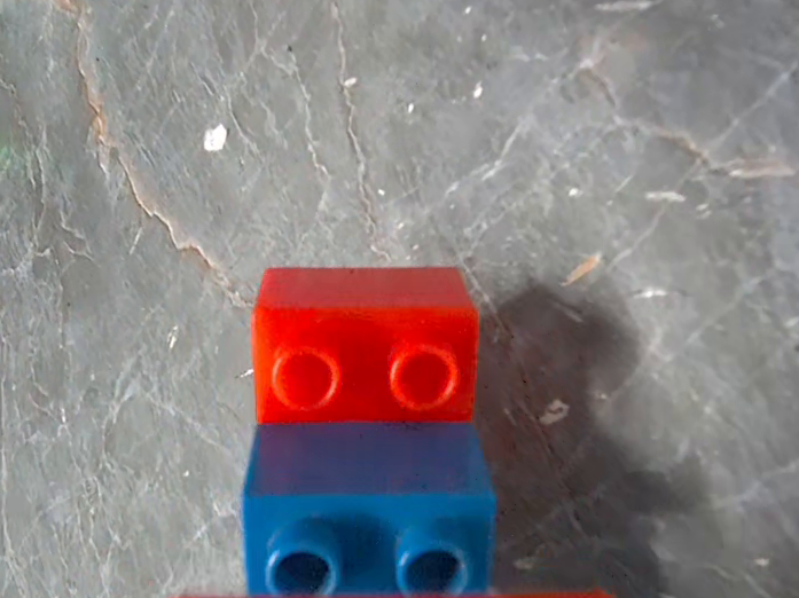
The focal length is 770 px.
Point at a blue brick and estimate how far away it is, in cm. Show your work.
Pixel: (369, 500)
Edges: (242, 510), (494, 508)
Size in pixels = sqrt((494 - 242)**2 + (510 - 508)**2) = 252 px
Actual size ~ 3.2 cm
Depth = focal length * actual size / size in pixels = 770 * 3.2 / 252 = 9.8 cm
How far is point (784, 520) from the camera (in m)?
0.10
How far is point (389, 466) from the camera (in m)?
0.10
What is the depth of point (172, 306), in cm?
19.2
